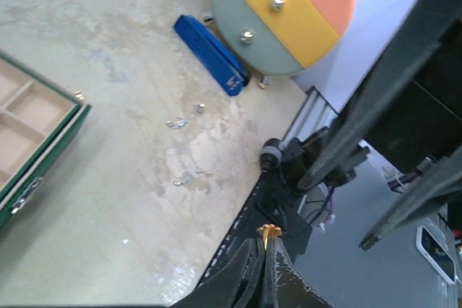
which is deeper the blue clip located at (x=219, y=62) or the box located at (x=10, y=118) the blue clip
